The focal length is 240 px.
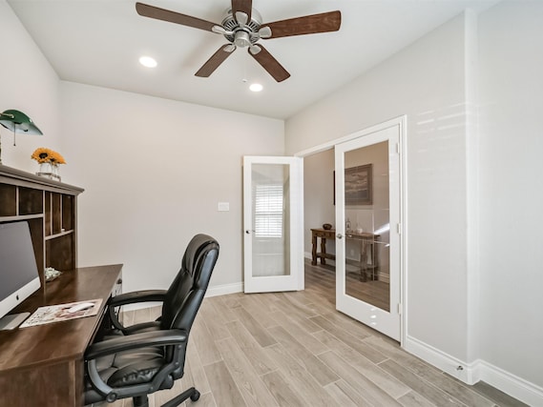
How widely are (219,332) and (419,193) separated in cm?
235

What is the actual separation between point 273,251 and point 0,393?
3165mm

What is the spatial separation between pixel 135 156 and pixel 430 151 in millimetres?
3236

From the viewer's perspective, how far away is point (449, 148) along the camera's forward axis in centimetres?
199

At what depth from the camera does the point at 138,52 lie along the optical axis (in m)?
2.25

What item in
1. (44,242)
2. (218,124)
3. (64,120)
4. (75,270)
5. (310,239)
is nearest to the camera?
(44,242)

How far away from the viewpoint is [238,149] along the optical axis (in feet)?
12.3

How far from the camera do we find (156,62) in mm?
2415

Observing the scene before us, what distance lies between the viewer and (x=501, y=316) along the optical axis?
6.08 feet

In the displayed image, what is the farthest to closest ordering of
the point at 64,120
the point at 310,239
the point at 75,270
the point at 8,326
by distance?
the point at 310,239, the point at 64,120, the point at 75,270, the point at 8,326

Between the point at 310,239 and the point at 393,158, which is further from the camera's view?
the point at 310,239

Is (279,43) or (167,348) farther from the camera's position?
(279,43)

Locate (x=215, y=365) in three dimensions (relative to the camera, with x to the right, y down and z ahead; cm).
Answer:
(-47, 134, 199)

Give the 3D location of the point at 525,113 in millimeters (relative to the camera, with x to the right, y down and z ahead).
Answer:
(1707, -605, 1736)

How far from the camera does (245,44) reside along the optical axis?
1.76m

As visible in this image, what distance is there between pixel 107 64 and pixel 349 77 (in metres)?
2.59

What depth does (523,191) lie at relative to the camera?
1.75 metres

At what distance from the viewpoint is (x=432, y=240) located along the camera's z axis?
210 centimetres

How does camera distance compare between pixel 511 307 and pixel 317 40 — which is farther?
pixel 317 40

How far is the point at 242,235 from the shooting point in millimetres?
3760

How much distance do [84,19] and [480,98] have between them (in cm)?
312

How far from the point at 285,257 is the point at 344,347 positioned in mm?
1693

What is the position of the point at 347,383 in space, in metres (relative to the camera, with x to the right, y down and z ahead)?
(0.56, 1.33, 1.82)
